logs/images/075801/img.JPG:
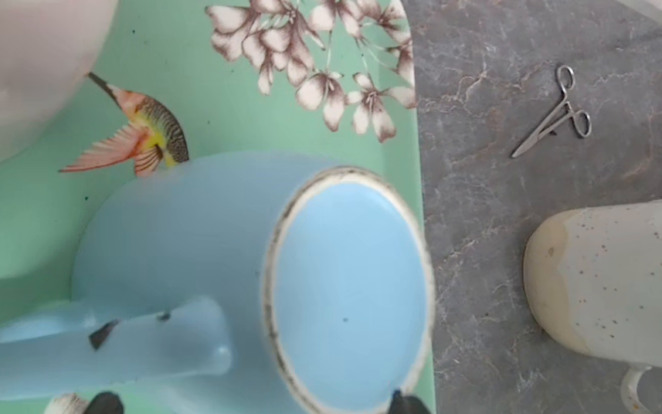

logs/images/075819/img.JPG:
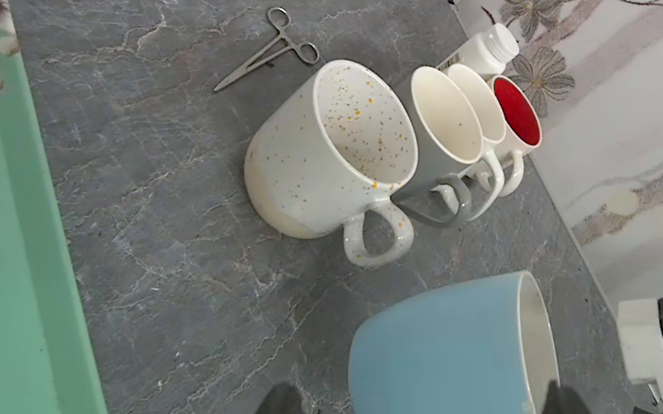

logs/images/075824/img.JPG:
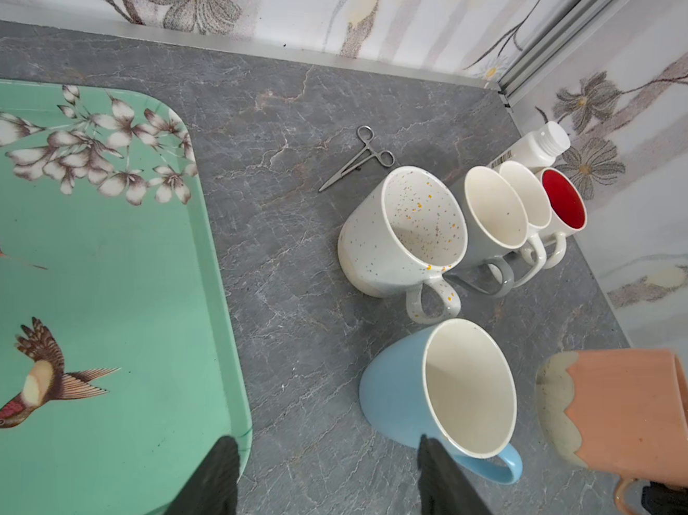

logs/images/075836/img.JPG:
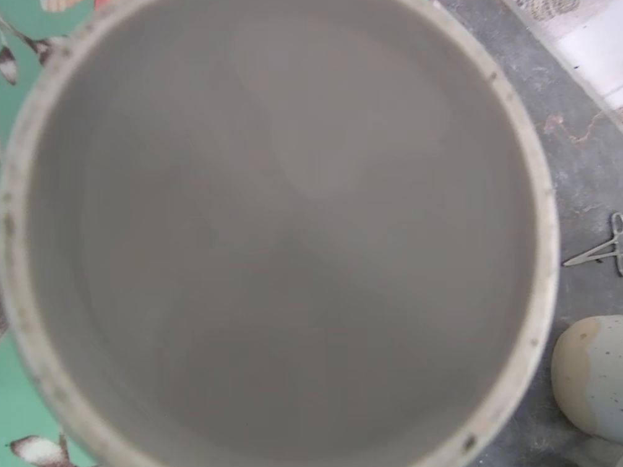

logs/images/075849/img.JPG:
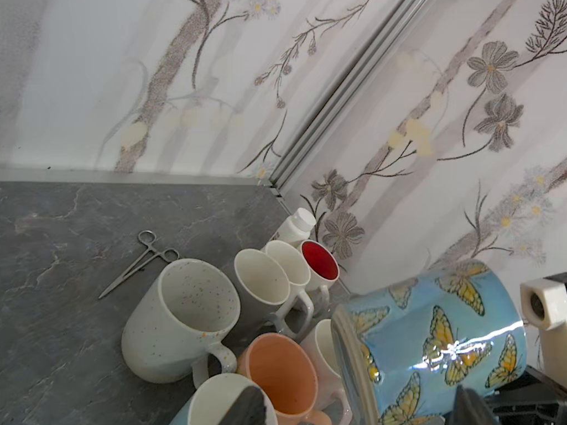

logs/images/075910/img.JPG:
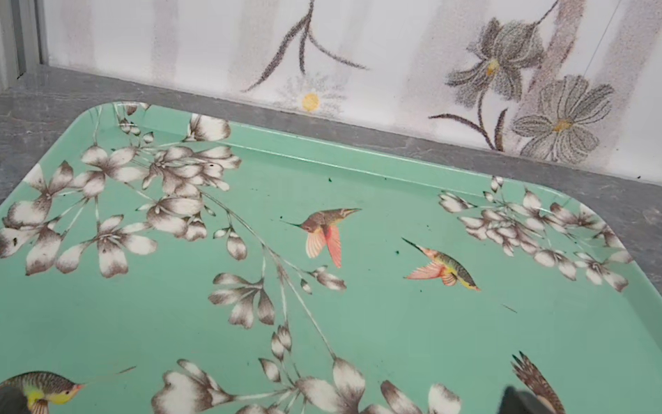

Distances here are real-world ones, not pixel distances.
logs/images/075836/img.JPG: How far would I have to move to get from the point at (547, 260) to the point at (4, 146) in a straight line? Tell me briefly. That's roughly 16.7 centimetres.
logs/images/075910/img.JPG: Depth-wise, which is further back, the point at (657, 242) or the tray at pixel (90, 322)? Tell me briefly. The point at (657, 242) lies farther out.
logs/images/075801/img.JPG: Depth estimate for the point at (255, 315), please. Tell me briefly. Maybe 11.3 centimetres.
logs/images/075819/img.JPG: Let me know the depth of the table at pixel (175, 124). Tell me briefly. Close to 37.9 centimetres.
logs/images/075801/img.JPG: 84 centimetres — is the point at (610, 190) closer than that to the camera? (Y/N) Y
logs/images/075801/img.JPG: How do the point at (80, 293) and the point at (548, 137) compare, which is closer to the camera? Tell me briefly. I'd say the point at (80, 293).
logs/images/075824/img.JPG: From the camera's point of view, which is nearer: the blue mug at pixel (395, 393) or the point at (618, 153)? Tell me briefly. The blue mug at pixel (395, 393) is closer.
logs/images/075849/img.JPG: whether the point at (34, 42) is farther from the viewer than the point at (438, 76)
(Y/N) N
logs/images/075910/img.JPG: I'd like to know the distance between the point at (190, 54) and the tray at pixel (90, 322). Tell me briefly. 32.2 centimetres
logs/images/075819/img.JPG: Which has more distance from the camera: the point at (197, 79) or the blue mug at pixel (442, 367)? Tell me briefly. Looks like the point at (197, 79).
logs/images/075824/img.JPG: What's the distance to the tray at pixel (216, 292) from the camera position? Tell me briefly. It's about 26.5 centimetres away.
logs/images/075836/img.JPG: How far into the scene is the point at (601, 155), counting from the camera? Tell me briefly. I'd say 40.2 centimetres.
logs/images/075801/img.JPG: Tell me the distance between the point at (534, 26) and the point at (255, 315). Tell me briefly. Approximately 40.1 centimetres.
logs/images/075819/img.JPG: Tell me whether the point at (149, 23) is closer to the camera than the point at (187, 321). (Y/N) N
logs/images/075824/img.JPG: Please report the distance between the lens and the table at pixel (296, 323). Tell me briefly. It's about 30.4 centimetres away.
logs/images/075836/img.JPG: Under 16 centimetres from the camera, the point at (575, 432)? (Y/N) N
